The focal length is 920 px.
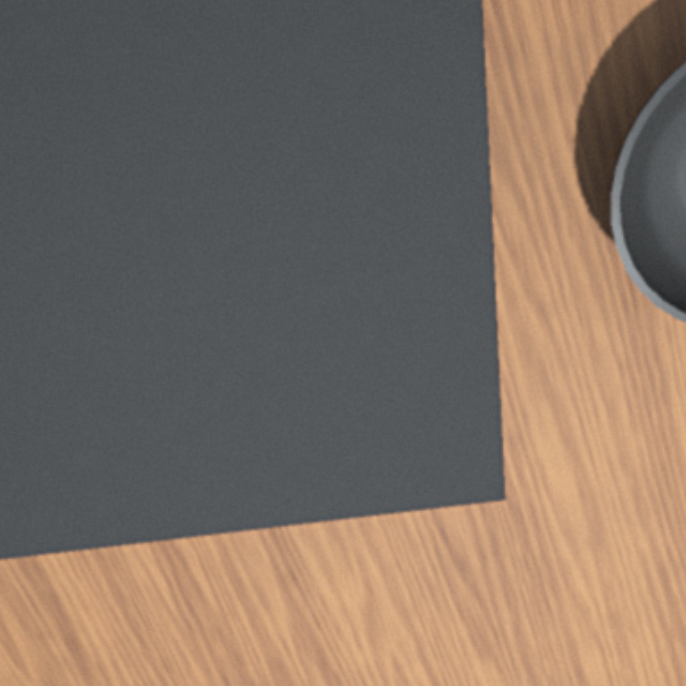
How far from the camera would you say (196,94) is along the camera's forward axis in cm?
26.6

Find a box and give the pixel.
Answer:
[180,180]

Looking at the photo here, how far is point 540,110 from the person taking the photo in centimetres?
34.2

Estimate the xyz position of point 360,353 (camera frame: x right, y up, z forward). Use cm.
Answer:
(0.6, -0.4, 30.3)

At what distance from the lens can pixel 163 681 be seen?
0.439 m

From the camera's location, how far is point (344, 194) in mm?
281

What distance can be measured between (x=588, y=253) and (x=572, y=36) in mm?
82

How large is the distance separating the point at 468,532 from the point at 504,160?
167 mm

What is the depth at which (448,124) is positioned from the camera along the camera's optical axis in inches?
10.83

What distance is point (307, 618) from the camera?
0.428 meters

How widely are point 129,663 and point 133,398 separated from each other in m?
0.190

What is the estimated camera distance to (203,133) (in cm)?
27.1

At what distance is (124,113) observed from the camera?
0.876 feet

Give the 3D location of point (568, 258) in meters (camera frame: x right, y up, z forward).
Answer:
(0.088, 0.033, 0.366)
